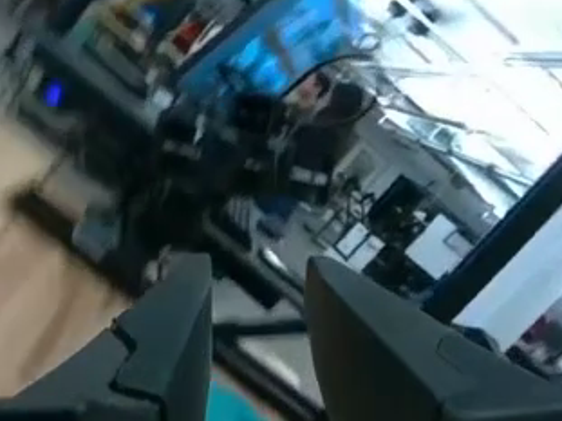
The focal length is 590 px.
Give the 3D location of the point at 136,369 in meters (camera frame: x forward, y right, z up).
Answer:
(0.063, -0.016, -0.017)

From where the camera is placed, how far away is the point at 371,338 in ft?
0.252

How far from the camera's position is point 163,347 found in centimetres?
6.8

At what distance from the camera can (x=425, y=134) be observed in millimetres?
5058

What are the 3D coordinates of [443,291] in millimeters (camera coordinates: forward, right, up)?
(839, 218, -110)

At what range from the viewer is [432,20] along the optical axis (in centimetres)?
489.6

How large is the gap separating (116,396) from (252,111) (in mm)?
526

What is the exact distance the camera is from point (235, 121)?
57.1 centimetres

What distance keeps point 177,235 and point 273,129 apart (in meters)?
0.289

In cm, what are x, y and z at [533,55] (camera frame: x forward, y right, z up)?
(491.0, 201.2, 125.8)

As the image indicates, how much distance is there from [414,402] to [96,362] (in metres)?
0.035

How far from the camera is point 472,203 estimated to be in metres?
4.961

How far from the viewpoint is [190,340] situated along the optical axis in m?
0.074

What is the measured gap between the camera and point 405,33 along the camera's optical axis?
194.66 inches

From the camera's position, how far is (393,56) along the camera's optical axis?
4997 millimetres
